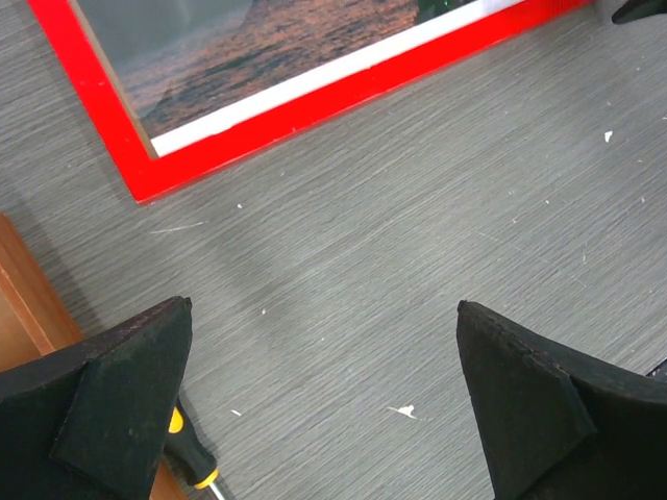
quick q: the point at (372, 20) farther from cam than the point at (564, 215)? no
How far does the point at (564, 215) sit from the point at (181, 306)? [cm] 32.7
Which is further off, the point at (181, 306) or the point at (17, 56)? point at (17, 56)
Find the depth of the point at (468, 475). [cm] 33.8
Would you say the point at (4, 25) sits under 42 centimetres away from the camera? yes
